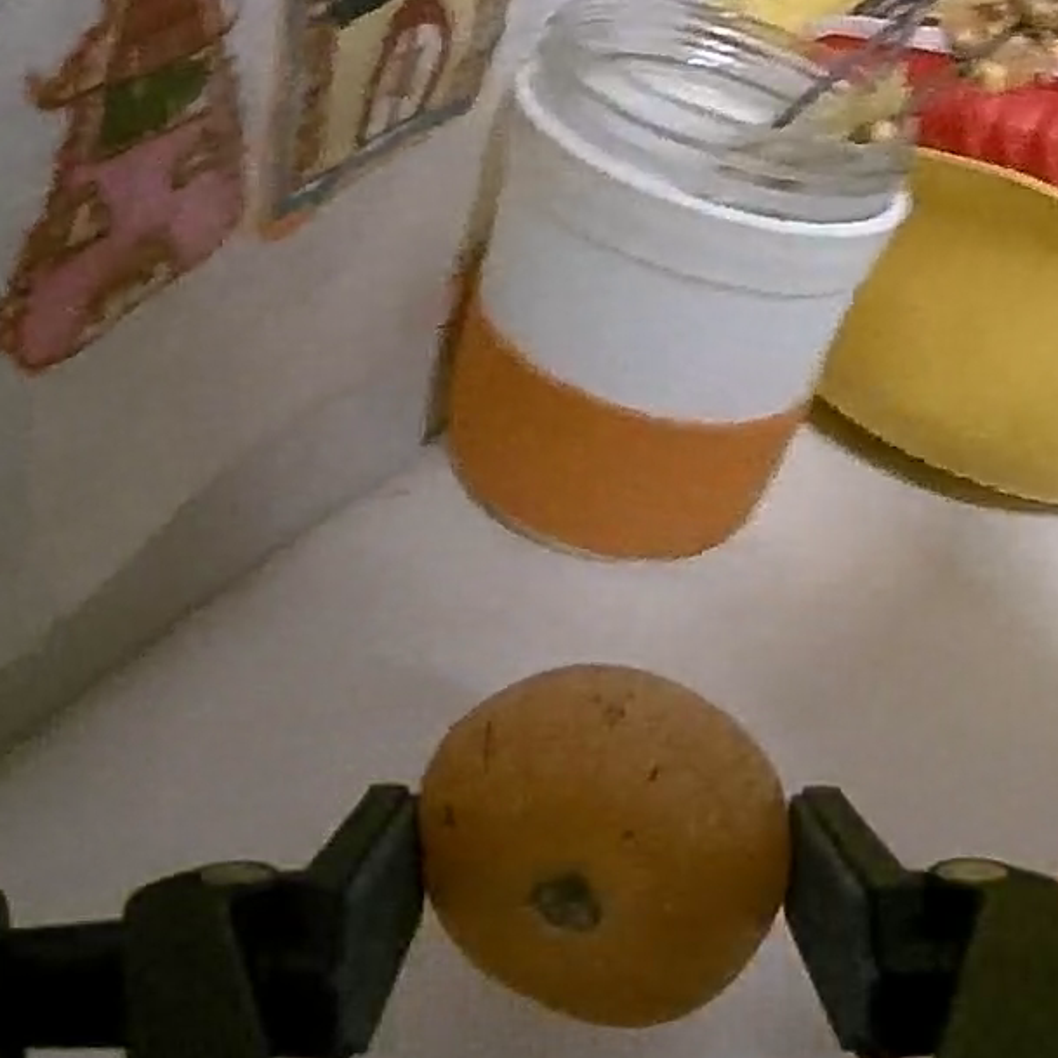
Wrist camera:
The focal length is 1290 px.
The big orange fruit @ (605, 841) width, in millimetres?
45 mm or so.

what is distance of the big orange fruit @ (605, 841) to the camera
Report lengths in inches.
Maybe 5.6 in.

